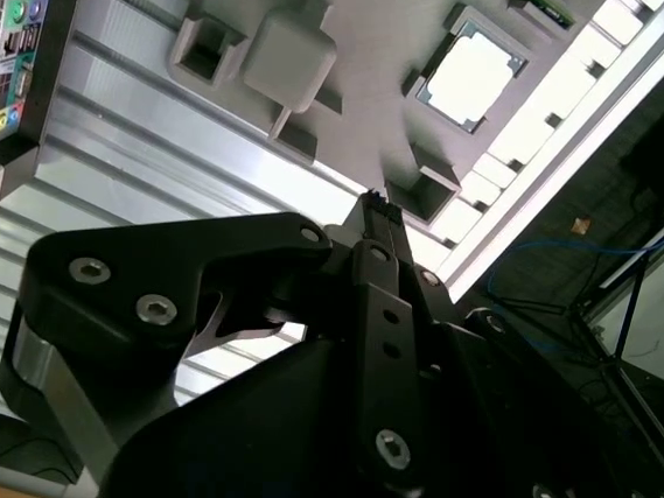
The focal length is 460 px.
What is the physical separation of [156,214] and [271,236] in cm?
28.6

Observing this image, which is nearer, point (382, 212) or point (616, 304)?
point (382, 212)

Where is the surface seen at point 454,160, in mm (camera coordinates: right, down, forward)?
(89, -64, 334)

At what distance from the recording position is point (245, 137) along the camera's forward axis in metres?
0.330

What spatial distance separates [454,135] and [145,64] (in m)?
0.215

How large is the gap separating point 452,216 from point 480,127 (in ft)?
0.260

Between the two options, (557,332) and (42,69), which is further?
(557,332)

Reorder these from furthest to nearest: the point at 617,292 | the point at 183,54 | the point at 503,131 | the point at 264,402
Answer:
the point at 617,292, the point at 503,131, the point at 183,54, the point at 264,402

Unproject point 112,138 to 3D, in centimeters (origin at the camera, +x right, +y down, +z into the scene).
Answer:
(-15.9, -8.0, 33.5)

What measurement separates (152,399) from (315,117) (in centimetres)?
26.9

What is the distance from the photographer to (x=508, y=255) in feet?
4.363

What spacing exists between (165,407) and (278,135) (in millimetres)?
234

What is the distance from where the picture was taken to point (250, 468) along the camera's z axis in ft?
0.200

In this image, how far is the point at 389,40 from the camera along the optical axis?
29.2 centimetres

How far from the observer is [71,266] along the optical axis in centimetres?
7.6

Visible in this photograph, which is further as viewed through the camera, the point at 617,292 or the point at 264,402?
the point at 617,292

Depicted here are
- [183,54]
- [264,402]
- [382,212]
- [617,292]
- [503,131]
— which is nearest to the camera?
[264,402]

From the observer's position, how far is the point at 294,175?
1.132 ft

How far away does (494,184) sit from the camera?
35.0 cm

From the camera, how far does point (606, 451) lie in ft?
0.273

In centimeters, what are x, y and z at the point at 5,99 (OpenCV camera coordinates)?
(-19.8, -9.0, 27.9)

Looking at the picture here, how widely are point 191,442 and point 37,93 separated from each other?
1.050 feet

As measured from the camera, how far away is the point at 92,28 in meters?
0.296
